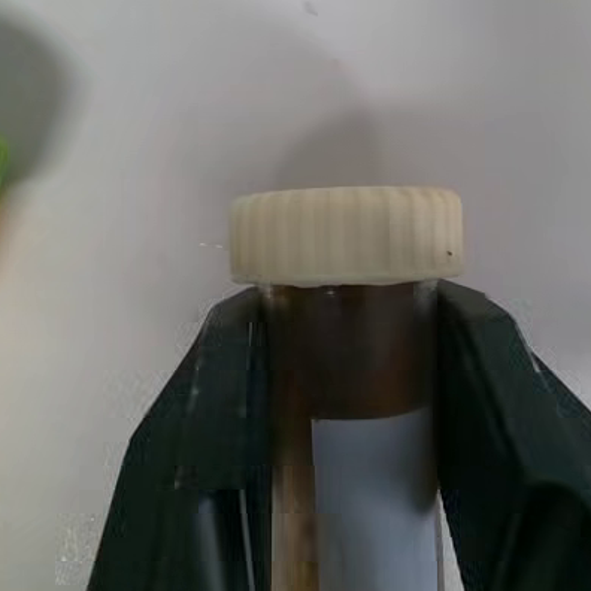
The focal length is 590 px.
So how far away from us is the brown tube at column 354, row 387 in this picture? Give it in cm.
7.9 centimeters
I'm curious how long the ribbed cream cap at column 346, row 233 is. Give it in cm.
3.3 centimeters
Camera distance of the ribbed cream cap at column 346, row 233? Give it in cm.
7.6 centimeters
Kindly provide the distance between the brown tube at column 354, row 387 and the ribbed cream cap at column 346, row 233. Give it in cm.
2.1 centimeters
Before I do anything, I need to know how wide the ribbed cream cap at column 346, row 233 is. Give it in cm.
1.3 centimeters
